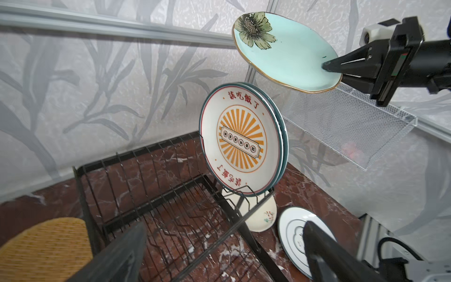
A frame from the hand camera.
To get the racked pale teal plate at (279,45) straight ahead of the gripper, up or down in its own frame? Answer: up
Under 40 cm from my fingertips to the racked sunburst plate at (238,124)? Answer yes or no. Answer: yes
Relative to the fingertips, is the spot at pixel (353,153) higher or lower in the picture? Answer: higher
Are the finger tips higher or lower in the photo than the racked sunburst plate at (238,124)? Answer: lower
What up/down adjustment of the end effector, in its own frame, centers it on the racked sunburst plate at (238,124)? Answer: down by 2.3 cm
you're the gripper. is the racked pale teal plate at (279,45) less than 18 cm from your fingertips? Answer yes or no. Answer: no
